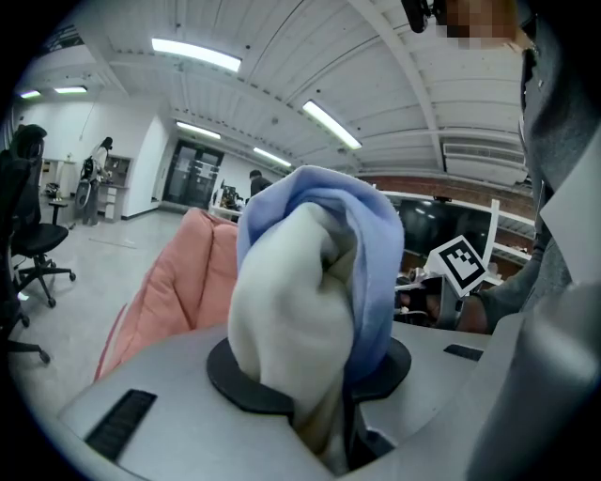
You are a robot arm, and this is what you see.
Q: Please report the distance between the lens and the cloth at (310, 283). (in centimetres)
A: 5.8
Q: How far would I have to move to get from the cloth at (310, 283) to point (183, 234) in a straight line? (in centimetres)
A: 54.5
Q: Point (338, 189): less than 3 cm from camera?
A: no
